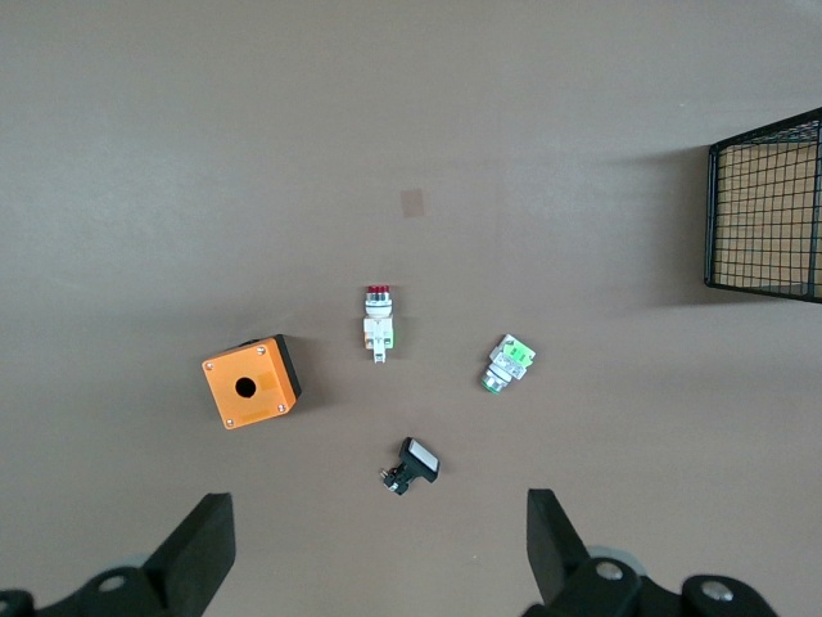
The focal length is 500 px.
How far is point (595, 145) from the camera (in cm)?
54.3
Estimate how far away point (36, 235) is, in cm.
55.4
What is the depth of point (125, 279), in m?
0.562
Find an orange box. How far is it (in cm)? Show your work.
Position in the image: (252, 378)
Edges: (213, 396), (293, 369)
Span in the image = √((293 - 213)² + (396 - 369)²) = 84 px
Real span ≈ 8.8 cm
Distance from the camera = focal length · real span / span in the image = 500 · 8.8 / 84 = 52.4 cm
